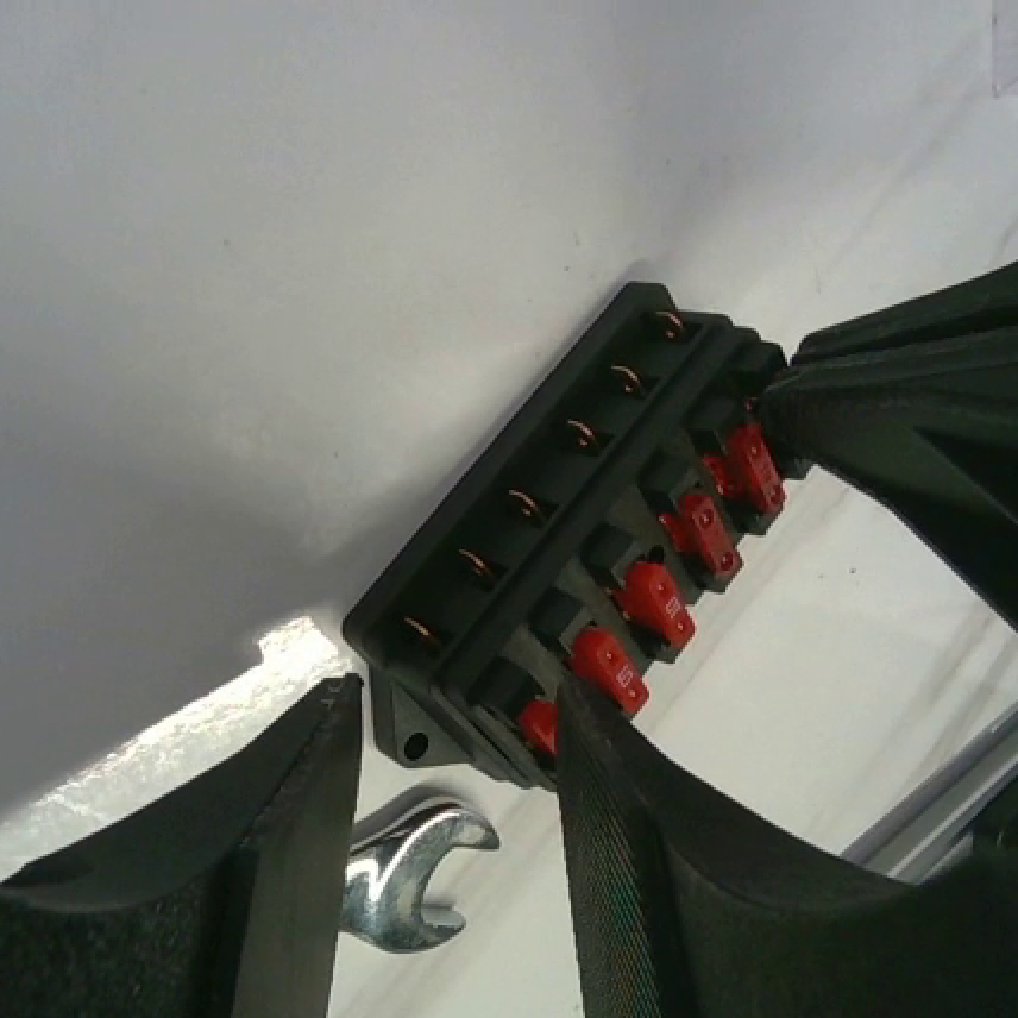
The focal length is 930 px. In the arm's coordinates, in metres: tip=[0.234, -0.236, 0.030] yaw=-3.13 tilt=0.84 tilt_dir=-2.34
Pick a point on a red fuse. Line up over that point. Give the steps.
Red fuse: at (602, 660)
Spot straight below the gripper: (410, 682)
Error right in the image ≈ 0.025 m
Error up in the image ≈ 0.003 m
Image right, in the arm's axes = (cos(yaw), sin(yaw)) = (cos(-3.13), sin(-3.13)) = (-1.000, -0.012)
Image up, in the arm's axes = (-sin(yaw), cos(yaw)) = (0.012, -1.000)
Move = error right × image right + error up × image up = 0.025 × (-1.000, -0.012) + 0.003 × (0.012, -1.000) = (-0.025, -0.003) m
New position = tip + move = (0.234, -0.236) + (-0.025, -0.003) = (0.209, -0.239) m
Length of the move = √((-0.025)² + (-0.003)²) = 0.025 m
Lined up already (within 0.02 m)? 0.025 ≥ 0.02, so no
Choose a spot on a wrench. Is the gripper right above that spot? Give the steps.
Wrench: at (391, 866)
Spot straight below the gripper: (410, 682)
Error right in the image ≈ 0.005 m (measured parallel to the ground, though from here the point appears left of the landing spot)
Error up in the image ≈ -0.047 m
Image right, in the arm's axes = (cos(yaw), sin(yaw)) = (cos(-3.13), sin(-3.13)) = (-1.000, -0.012)
Image up, in the arm's axes = (-sin(yaw), cos(yaw)) = (0.012, -1.000)
Move = error right × image right + error up × image up = 0.005 × (-1.000, -0.012) + (-0.047) × (0.012, -1.000) = (-0.006, 0.047) m
New position = tip + move = (0.234, -0.236) + (-0.006, 0.047) = (0.228, -0.189) m
Length of the move = √((-0.006)² + 0.047²) = 0.047 m
Lined up (within 0.02 m)? 0.047 ≥ 0.02, so no
